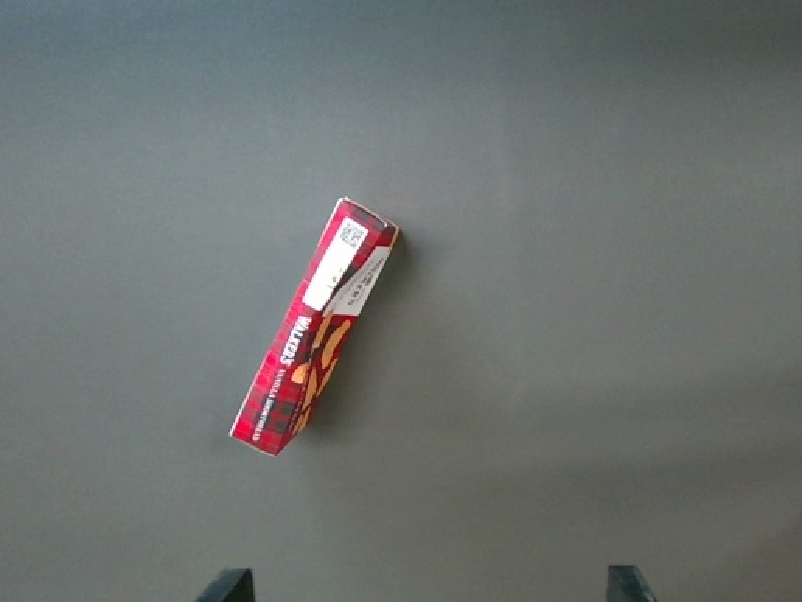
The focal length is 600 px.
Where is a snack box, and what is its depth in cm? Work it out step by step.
Pixel: (313, 343)
Edge pixels: (257, 447), (371, 212)
Apparent span = √((371 - 257)² + (447 - 212)²) = 261 px
Physical span ≈ 21.1 cm
Depth = focal length · physical span / apparent span = 600 · 21.1 / 261 = 48.5 cm
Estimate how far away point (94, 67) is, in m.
0.528
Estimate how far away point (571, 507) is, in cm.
59.5
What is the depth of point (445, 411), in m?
0.582
